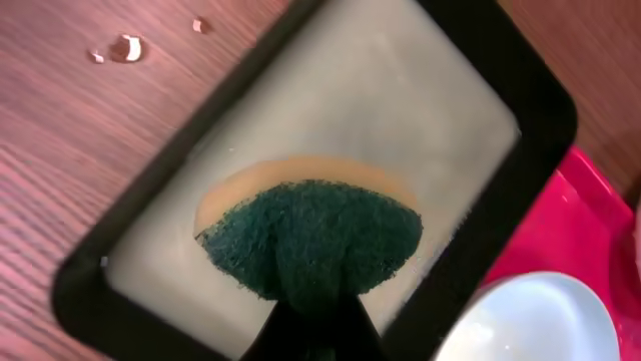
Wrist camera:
Along the viewing direction, how far away is the red tray near (x=561, y=231)? Reply in plain English.
Measured from the camera, the red tray near (x=561, y=231) is 26.7 centimeters away.

In this image, is the black-rimmed tray near (x=541, y=100) over 10 centimeters away from the camera? Yes or no?
yes

What depth would a depth sensor at the camera report for point (x=134, y=22)? Reply in plain English.
The camera sees point (x=134, y=22) at a depth of 17.5 centimeters.

